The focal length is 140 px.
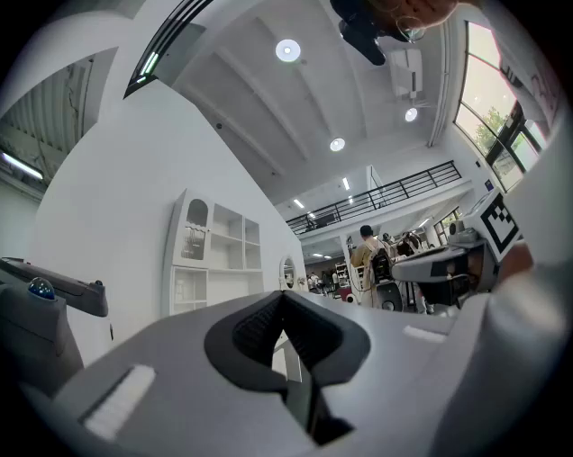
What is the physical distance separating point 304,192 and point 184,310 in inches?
244.02

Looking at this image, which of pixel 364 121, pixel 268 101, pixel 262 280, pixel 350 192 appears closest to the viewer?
pixel 262 280

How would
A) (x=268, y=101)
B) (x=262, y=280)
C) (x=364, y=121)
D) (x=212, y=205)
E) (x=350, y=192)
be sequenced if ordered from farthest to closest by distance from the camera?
(x=350, y=192) > (x=364, y=121) > (x=268, y=101) > (x=262, y=280) > (x=212, y=205)

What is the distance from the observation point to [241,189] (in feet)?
6.83

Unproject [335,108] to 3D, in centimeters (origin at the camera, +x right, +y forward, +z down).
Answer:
(187.4, 392.2, -451.4)

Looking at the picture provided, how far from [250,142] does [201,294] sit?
5.57 m

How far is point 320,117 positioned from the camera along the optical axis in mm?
4253

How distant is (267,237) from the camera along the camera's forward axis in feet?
7.65

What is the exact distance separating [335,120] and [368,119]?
4.821 ft

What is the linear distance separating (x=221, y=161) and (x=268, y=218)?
1.28 m

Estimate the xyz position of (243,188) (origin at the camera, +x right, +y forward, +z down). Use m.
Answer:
(-0.713, 2.150, -0.670)

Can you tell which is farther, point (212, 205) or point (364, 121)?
point (364, 121)

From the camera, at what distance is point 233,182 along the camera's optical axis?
1.96 meters

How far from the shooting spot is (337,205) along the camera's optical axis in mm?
5639

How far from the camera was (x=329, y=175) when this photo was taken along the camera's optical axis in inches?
239.41

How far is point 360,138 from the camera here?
493.3 centimetres

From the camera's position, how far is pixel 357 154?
5.40 meters

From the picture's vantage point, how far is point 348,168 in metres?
5.80

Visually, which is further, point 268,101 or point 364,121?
point 364,121

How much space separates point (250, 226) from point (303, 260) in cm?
202.1

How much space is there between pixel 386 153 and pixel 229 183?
6.66 metres

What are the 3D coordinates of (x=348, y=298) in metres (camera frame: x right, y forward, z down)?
(1.856, 3.644, 2.106)

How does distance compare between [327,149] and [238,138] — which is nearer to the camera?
[238,138]
